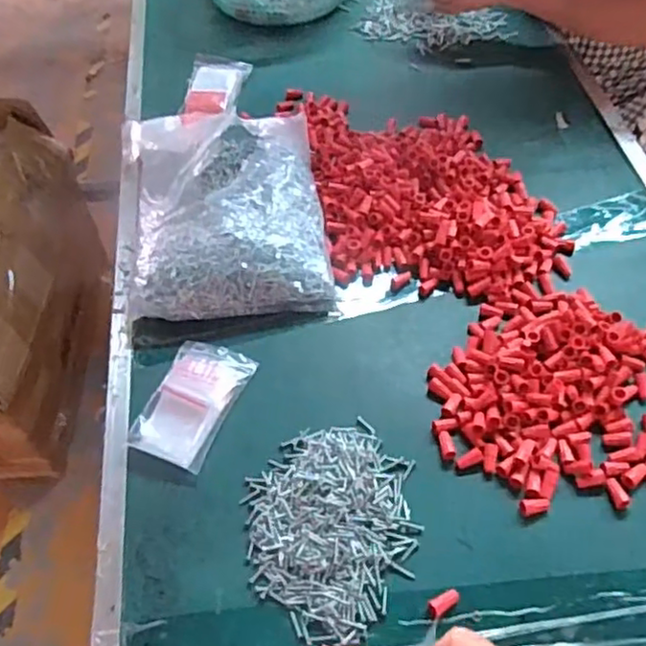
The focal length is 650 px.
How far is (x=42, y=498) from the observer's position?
128.7cm

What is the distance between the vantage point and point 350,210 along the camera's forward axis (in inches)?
27.31

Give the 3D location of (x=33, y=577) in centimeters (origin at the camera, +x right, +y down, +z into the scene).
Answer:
(-54.6, 47.9, 123.2)

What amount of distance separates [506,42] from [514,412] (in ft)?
1.965

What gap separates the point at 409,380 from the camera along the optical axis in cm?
59.2

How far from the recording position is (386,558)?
1.638 ft

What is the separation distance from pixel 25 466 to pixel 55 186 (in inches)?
22.46

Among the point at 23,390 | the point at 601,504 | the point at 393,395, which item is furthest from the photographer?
the point at 23,390

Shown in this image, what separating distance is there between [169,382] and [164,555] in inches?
5.94

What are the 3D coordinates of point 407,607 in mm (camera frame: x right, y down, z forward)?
(62, 209, 482)

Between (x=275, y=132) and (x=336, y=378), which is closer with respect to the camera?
(x=336, y=378)

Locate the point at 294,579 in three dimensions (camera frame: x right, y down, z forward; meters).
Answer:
(-0.021, 0.191, 0.488)

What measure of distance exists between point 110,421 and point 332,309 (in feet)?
0.757

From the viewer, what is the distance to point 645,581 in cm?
48.4

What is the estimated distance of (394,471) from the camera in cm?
54.0

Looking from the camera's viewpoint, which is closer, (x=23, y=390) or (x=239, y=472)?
(x=239, y=472)

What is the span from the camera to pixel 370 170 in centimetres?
70.6

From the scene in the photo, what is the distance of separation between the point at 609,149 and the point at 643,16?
188mm

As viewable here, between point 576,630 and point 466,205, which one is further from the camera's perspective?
point 466,205

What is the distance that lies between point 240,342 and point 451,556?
0.270 m

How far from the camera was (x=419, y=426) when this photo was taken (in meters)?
0.564

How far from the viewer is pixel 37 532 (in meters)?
1.264

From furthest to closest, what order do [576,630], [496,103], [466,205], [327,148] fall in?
[496,103] > [327,148] > [466,205] > [576,630]
